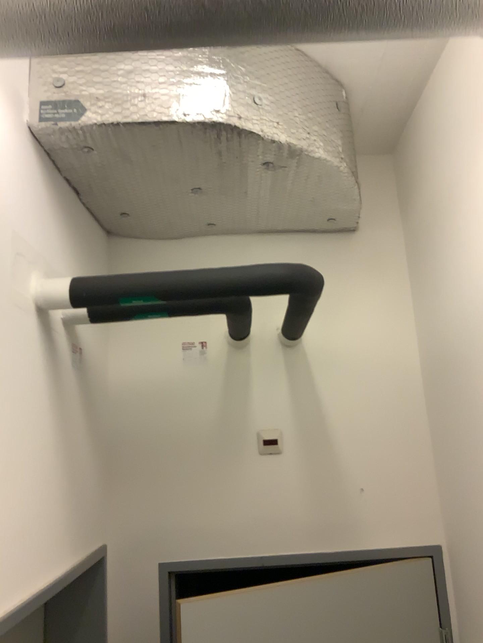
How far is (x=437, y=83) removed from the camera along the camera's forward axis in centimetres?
171

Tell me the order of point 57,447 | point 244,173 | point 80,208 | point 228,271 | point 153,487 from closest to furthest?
point 228,271
point 57,447
point 244,173
point 80,208
point 153,487

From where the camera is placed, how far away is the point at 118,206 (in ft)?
6.09

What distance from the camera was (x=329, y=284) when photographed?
7.05 feet

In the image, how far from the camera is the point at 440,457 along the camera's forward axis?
1.90 meters

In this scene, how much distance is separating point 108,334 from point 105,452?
16.8 inches

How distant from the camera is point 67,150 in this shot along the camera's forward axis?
1.50 metres

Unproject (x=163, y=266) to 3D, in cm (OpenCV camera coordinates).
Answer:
(-31, -19, 217)

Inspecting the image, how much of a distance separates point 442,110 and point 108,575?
6.21ft

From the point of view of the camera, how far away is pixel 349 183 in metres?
1.91

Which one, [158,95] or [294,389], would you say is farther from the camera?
[294,389]

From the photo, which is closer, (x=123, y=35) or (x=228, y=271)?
(x=123, y=35)

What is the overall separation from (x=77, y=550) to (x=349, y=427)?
1.03 metres

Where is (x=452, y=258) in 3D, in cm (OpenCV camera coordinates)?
(67, -18, 169)

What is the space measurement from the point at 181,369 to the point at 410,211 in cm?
107

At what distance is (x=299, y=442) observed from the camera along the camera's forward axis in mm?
1997

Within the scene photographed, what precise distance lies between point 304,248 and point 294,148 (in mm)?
672

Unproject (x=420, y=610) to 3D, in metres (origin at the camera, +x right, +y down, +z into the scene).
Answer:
(0.61, 1.00, 1.82)

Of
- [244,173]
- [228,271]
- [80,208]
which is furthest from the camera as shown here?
[80,208]

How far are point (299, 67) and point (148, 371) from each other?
1.18 m

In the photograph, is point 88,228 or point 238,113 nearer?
point 238,113

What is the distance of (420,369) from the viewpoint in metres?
2.03

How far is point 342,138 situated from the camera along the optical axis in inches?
70.7
